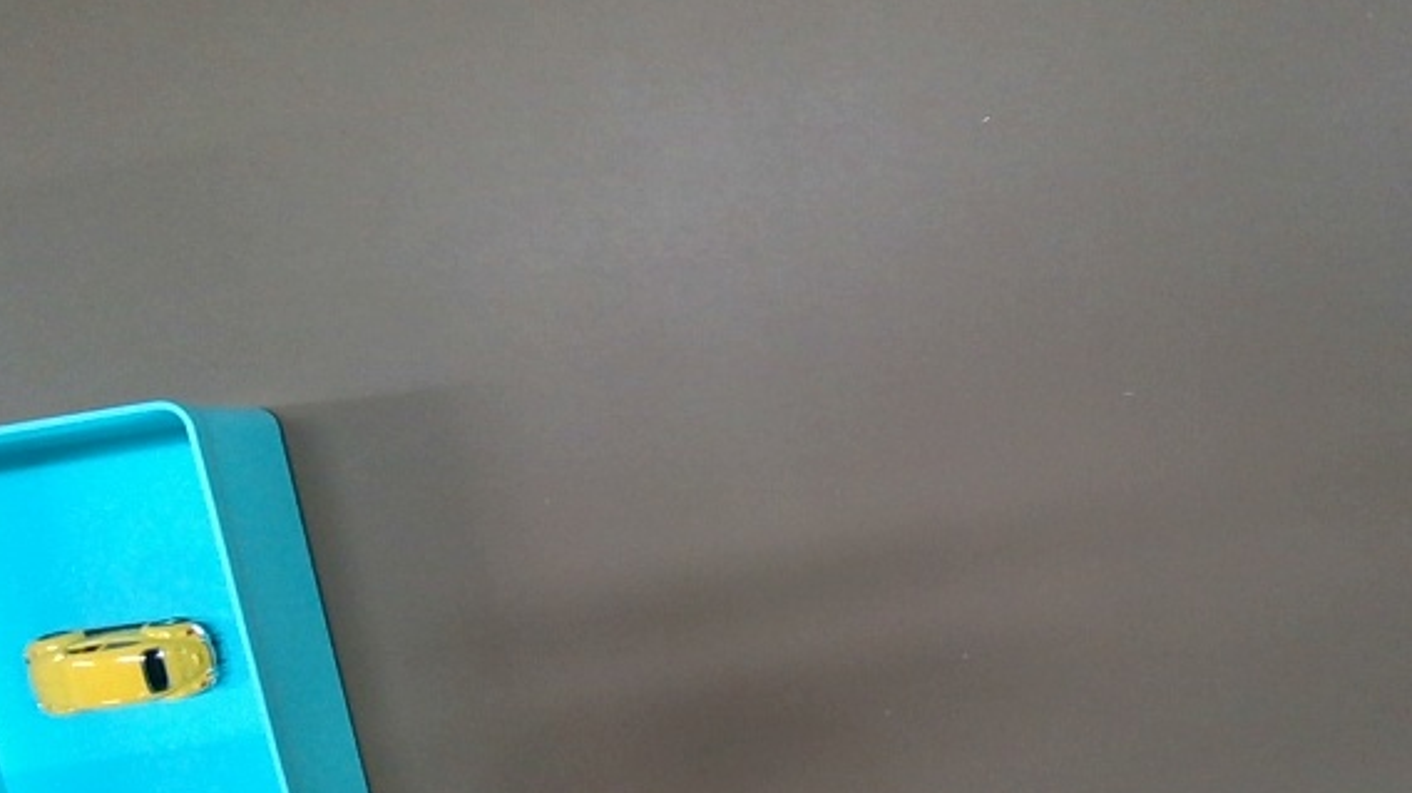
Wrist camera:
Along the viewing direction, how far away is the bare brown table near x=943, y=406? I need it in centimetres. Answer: The estimated depth of the bare brown table from the camera is 55.8 centimetres.
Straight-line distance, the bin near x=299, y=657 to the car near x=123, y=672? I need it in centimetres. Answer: As the crow flies, the bin to the car is 10.8 centimetres.
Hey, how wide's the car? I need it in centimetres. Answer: The car is approximately 4.7 centimetres in width.
